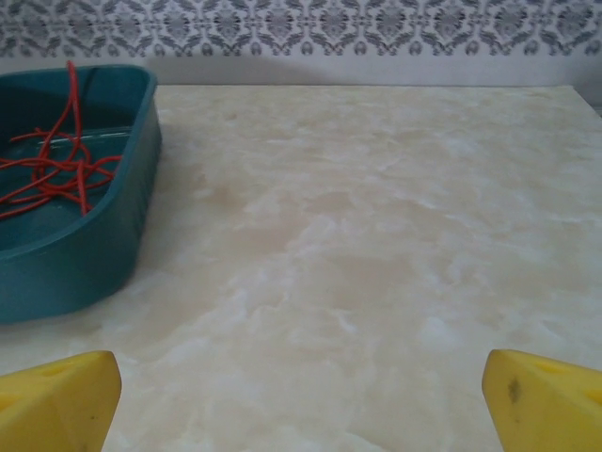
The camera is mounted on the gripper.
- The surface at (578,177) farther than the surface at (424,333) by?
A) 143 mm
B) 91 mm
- B)
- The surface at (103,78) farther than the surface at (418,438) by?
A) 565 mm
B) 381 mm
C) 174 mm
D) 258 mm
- C)
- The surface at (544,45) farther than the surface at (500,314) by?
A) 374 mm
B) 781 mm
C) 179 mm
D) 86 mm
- C)
